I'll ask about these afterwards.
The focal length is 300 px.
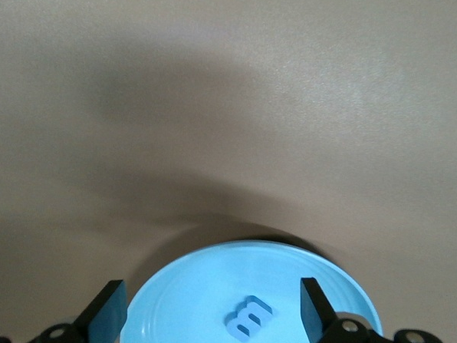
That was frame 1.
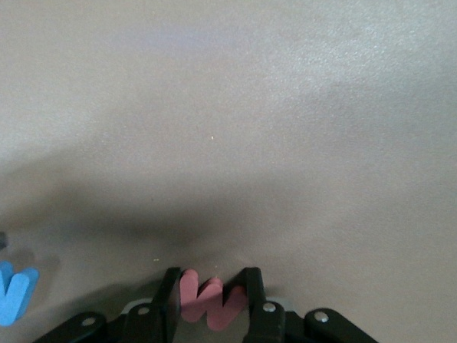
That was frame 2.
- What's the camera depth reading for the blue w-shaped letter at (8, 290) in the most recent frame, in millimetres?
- 154 mm
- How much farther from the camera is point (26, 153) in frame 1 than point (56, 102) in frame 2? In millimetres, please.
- 59 mm
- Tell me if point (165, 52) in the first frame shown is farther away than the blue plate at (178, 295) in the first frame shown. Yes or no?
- no
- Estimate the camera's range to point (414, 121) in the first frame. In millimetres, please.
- 195 mm
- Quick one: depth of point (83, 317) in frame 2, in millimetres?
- 108 mm
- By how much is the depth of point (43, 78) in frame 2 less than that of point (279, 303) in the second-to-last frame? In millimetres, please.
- 81 mm
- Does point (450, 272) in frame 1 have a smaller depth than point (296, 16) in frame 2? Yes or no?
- no
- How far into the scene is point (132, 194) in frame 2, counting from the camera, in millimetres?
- 154 mm
